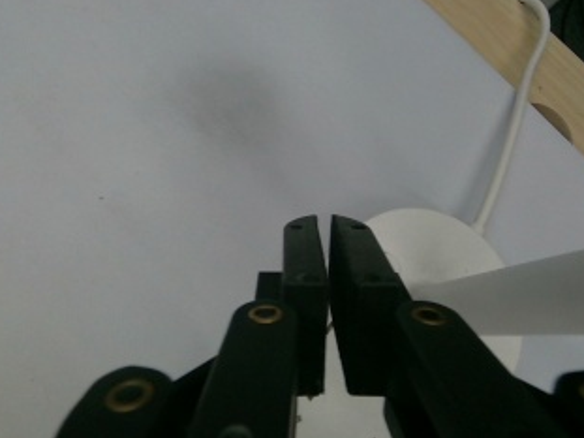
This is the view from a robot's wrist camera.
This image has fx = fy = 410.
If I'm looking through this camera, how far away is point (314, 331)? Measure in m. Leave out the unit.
0.075
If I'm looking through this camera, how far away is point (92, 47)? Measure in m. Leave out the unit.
0.225
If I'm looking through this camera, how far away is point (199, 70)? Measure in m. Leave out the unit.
0.234
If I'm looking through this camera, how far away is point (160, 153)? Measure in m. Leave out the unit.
0.215
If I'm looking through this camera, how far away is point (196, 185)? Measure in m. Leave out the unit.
0.214
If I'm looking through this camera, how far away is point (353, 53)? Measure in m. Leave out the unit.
0.258
